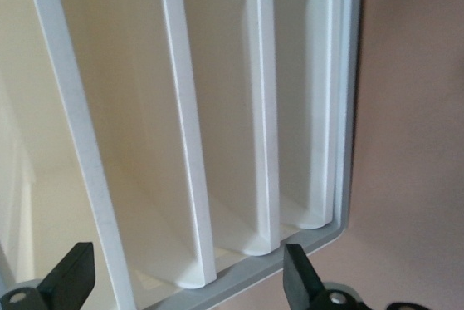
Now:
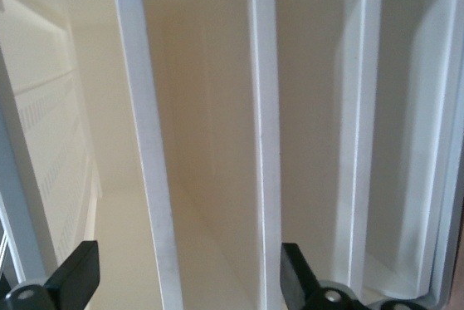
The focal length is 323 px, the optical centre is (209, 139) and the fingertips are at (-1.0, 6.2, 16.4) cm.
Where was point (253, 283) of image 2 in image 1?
[188, 232]
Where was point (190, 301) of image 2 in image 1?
[134, 260]
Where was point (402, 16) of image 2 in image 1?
out of view
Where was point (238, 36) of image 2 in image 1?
[151, 7]
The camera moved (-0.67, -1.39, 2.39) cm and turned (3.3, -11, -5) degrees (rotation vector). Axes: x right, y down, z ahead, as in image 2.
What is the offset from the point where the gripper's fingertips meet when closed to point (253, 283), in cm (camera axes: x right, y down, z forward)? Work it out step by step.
In image 1: (188, 232)
Lens distortion: small
With the camera's turn undone = (188, 232) rotated by (-3.3, 11, 5) degrees = (241, 253)
Shift in y = 253 − 283 = -30 px
Pixels from centre = 253 − 139 = 114 px
Depth = (focal length × move down − pixels from centre × move ahead) / shift = (323 × (-1.39) − 114 × 2.39) / (-30) = (-448.97 − 272.46) / (-30) = -721.43 / (-30) = 24.0 cm
Right of the camera = (x − centre x) × depth / focal length = (253 − 209) × 24.0 / 323 = 3.3 cm
Down from the camera = (y − centre y) × depth / focal length = (283 − 139) × 24.0 / 323 = 10.7 cm
Offset = (right, down, depth) − fingertips = (3.3, 10.7, 24.0) − (-1.0, 6.2, 16.4) = (4.3, 4.5, 7.6) cm
Between the fingers? no
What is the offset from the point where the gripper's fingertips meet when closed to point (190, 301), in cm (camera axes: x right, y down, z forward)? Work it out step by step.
In image 1: (134, 260)
Lens distortion: small
With the camera's turn undone = (134, 260) rotated by (-3.3, 11, 5) degrees = (185, 274)
Shift in y = 274 − 301 = -27 px
Pixels from centre = 274 − 139 = 135 px
Depth = (focal length × move down − pixels from centre × move ahead) / shift = (323 × (-1.39) − 135 × 2.39) / (-27) = (-448.97 − 322.65) / (-27) = -771.62 / (-27) = 28.6 cm
Right of the camera = (x − centre x) × depth / focal length = (190 − 209) × 28.6 / 323 = -1.7 cm
Down from the camera = (y − centre y) × depth / focal length = (301 − 139) × 28.6 / 323 = 14.3 cm
Offset = (right, down, depth) − fingertips = (-1.7, 14.3, 28.6) − (-1.0, 6.2, 16.4) = (-0.7, 8.1, 12.2) cm
Between the fingers? no
